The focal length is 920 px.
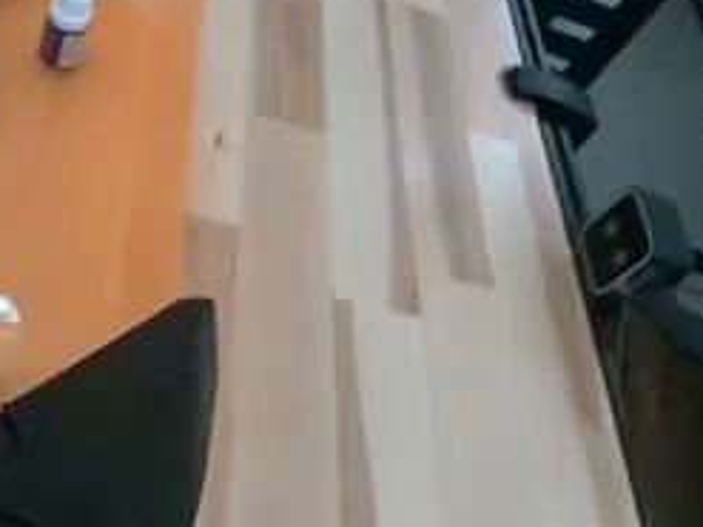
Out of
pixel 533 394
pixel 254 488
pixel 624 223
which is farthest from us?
pixel 624 223

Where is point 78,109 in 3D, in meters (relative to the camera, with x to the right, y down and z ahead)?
(-0.123, -0.070, 0.410)

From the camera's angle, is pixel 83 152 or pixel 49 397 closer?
pixel 49 397

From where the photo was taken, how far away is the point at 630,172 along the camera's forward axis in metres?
2.224

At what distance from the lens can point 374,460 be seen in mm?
372

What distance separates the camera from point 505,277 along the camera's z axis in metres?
0.467

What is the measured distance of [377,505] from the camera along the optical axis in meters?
0.361

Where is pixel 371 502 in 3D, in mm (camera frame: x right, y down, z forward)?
(8, 90, 360)

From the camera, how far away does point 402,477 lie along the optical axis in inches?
14.70

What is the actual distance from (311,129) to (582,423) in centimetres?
19.3

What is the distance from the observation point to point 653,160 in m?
2.292

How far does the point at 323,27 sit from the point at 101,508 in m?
0.480

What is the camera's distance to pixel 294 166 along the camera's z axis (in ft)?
1.472

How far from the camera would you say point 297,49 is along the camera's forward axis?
503 mm

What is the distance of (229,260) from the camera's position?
397mm

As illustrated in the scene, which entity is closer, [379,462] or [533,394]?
[379,462]

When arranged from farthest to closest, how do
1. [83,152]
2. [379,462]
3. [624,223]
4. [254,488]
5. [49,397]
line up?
[624,223] → [83,152] → [379,462] → [254,488] → [49,397]

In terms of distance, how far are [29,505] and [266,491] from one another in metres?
0.291

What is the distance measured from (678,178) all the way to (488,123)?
1914 millimetres

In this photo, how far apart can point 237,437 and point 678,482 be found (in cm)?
27.3

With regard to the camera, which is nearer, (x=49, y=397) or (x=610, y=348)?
(x=49, y=397)

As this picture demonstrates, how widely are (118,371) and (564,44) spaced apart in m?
0.867

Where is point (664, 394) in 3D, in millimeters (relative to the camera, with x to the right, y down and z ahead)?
(32, 13, 95)
